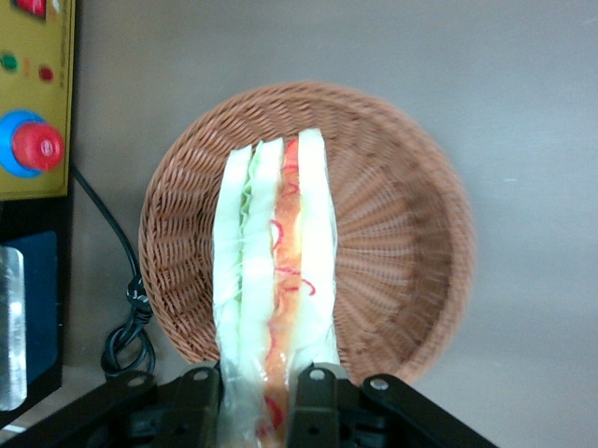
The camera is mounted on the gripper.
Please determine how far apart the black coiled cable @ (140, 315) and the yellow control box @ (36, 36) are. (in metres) My estimate is 0.274 m.
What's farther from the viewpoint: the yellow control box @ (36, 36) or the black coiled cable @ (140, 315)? The black coiled cable is further.
